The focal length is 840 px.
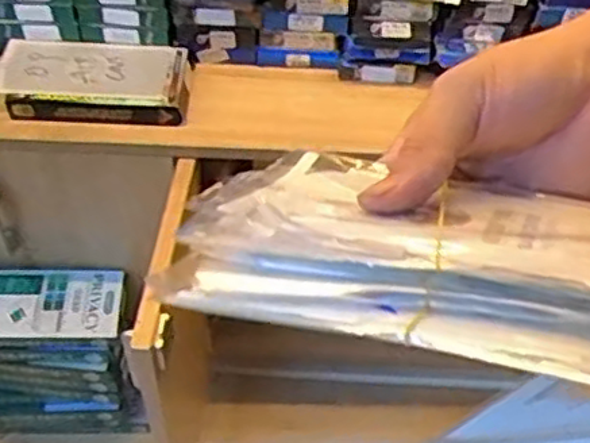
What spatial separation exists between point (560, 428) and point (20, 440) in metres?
0.973

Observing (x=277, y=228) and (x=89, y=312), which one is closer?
(x=277, y=228)

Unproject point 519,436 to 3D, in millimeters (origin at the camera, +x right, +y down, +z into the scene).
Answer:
(82, 78, 304)

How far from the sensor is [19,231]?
37.98 inches

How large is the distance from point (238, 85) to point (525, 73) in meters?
0.578

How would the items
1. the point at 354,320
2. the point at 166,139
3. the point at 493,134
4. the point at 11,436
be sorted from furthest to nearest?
the point at 11,436
the point at 166,139
the point at 493,134
the point at 354,320

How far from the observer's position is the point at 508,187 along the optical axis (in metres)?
0.361

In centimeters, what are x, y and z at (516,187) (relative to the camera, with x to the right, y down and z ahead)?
(9.6, -1.5, 36.0)

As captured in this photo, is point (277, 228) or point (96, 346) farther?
point (96, 346)

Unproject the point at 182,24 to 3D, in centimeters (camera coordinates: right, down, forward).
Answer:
(-11.7, -20.6, 88.7)

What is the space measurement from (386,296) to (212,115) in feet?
2.007

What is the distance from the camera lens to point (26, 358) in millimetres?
998

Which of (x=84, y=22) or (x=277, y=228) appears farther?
(x=84, y=22)

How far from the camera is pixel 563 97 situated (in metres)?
0.352

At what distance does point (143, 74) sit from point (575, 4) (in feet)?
1.451

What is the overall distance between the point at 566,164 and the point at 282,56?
0.578 metres

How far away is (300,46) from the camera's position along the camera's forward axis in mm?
895

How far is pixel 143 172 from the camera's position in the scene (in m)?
0.937

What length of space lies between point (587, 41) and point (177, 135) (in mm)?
561

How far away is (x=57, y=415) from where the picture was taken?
1081mm

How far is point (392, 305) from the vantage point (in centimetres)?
27.9

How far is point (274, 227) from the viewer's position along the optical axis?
0.297m

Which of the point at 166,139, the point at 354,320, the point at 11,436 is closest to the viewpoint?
the point at 354,320
